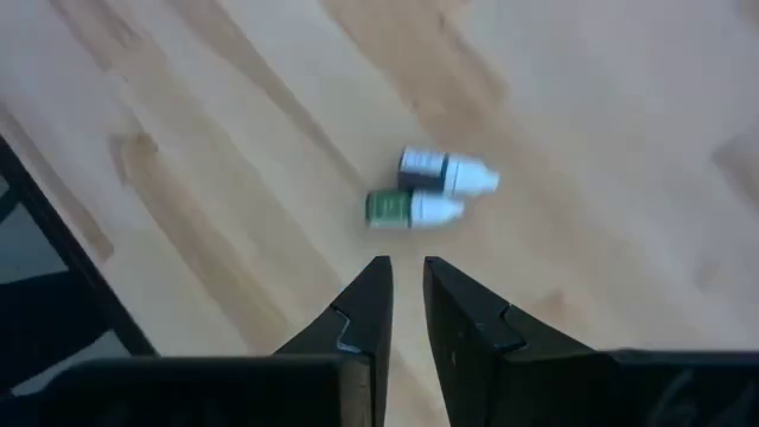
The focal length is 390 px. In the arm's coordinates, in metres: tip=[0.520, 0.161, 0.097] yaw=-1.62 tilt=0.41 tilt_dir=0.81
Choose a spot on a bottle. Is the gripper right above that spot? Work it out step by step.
Bottle: pixel (448, 173)
Where the gripper would land: (457, 230)
Error right in the image ≈ -0.002 m
Error up in the image ≈ 0.030 m
Image right, in the arm's axes = (cos(yaw), sin(yaw)) = (cos(-1.62), sin(-1.62)) = (-0.049, -0.999)
Image up, in the arm's axes = (-sin(yaw), cos(yaw)) = (0.999, -0.049)
Move = error right * image right + error up * image up = -0.002 * (-0.049, -0.999) + 0.030 * (0.999, -0.049) = (0.030, 0.001) m
Goal = tip + move = (0.520, 0.161) + (0.030, 0.001) = (0.550, 0.162) m
Length of the move = sqrt(0.030^2 + 0.001^2) = 0.030 m
Lined up (within 0.02 m)? 0.030 >= 0.02, so no
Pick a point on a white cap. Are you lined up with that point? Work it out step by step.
White cap: pixel (435, 209)
Where the gripper would land: (457, 230)
Error right in the image ≈ -0.009 m
Error up in the image ≈ 0.013 m
Image right, in the arm's axes = (cos(yaw), sin(yaw)) = (cos(-1.62), sin(-1.62)) = (-0.049, -0.999)
Image up, in the arm's axes = (-sin(yaw), cos(yaw)) = (0.999, -0.049)
Move = error right * image right + error up * image up = -0.009 * (-0.049, -0.999) + 0.013 * (0.999, -0.049) = (0.013, 0.008) m
Goal = tip + move = (0.520, 0.161) + (0.013, 0.008) = (0.533, 0.169) m
Length of the move = sqrt(0.013^2 + 0.008^2) = 0.015 m
Lined up (within 0.02 m)? 0.015 < 0.02, so yes
